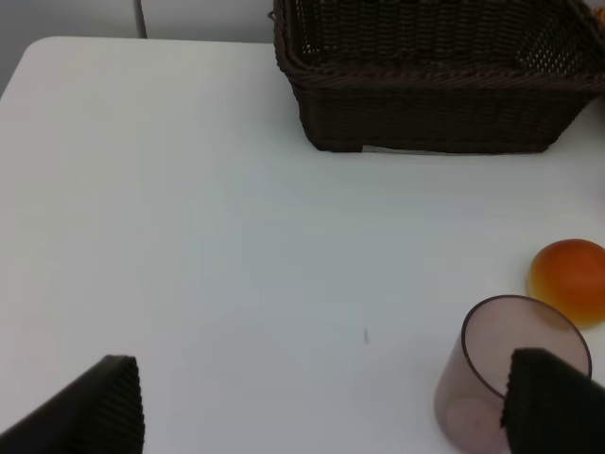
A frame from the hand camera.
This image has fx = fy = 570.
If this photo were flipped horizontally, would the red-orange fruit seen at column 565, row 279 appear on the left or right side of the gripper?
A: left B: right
A: left
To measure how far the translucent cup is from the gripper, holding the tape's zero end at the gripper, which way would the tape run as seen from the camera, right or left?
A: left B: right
B: right
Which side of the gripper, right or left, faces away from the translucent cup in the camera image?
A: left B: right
A: left
